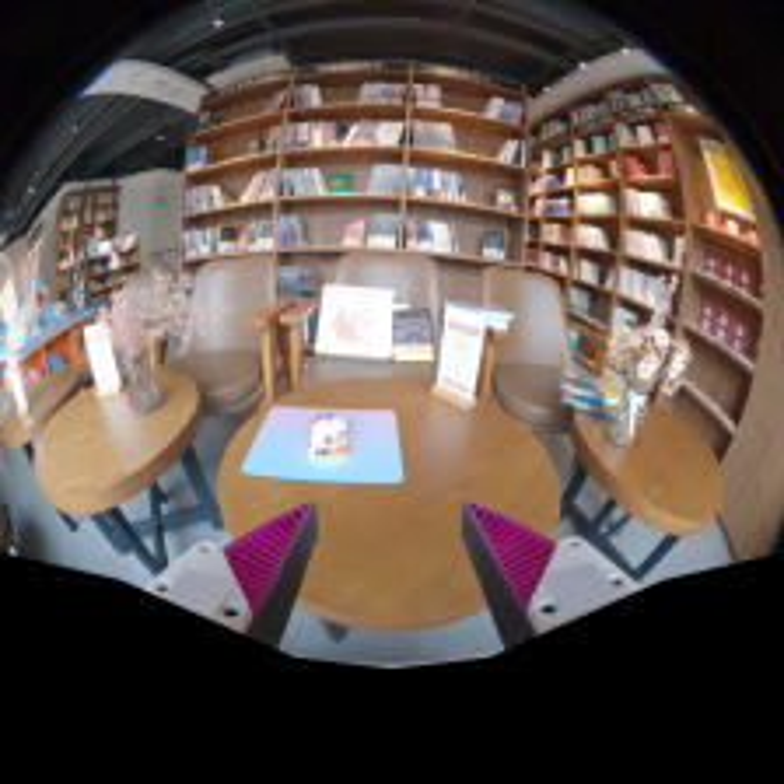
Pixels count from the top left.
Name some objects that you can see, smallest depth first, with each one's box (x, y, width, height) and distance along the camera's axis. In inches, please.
- blue pink mouse pad: [242, 406, 160, 77], 19.6 in
- glass vase: [119, 350, 42, 63], 20.6 in
- glass vase: [606, 388, 42, 60], 21.1 in
- white sign stand: [430, 304, 56, 106], 26.0 in
- brown leather chair: [126, 256, 168, 160], 40.6 in
- brown leather chair: [483, 266, 123, 168], 43.9 in
- framed picture: [315, 284, 81, 76], 46.1 in
- book: [392, 308, 42, 52], 46.2 in
- brown leather chair: [280, 252, 161, 140], 47.9 in
- framed picture: [497, 186, 21, 24], 69.4 in
- book: [329, 172, 25, 20], 71.0 in
- book: [368, 214, 31, 34], 72.3 in
- framed picture: [483, 231, 25, 28], 77.2 in
- book: [343, 220, 21, 25], 79.8 in

